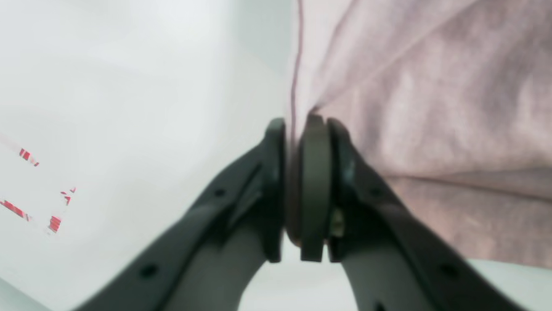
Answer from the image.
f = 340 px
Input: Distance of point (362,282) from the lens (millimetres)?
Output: approximately 88 millimetres
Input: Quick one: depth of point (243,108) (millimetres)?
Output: approximately 167 millimetres
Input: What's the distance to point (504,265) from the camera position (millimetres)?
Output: approximately 158 millimetres
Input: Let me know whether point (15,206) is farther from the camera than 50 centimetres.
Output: no
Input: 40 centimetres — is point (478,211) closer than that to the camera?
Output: yes
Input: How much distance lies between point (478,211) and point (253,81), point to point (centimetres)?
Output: approximately 12.2 centimetres
